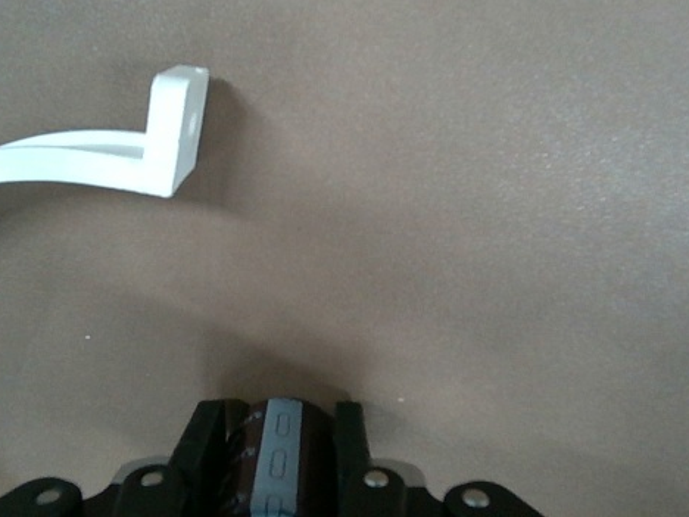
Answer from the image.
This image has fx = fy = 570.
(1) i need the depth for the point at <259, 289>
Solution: It's about 145 millimetres away.
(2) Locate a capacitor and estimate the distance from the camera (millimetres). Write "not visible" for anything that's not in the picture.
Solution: <276, 455>, 132 millimetres
